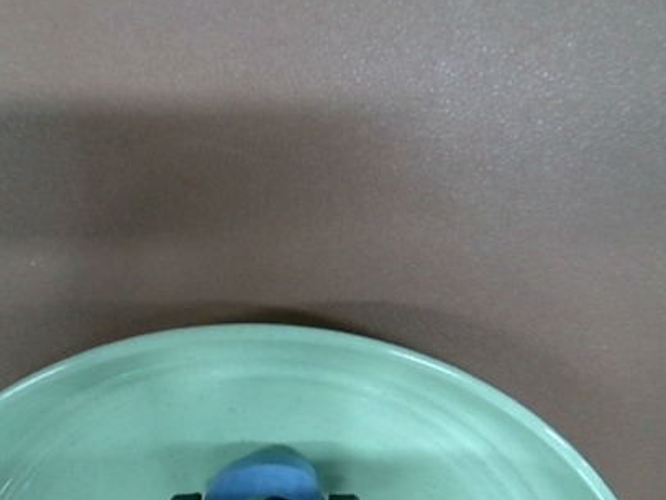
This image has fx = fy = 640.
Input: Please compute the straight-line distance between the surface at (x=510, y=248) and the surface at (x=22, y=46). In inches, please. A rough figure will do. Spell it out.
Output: five inches
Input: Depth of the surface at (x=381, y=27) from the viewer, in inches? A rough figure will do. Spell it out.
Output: six inches
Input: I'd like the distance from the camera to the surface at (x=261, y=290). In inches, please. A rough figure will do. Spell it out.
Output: six inches
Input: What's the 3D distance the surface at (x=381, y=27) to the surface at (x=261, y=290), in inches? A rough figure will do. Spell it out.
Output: three inches
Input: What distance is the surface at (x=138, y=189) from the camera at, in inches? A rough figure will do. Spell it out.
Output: six inches
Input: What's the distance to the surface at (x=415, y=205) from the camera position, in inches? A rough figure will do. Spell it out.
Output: six inches
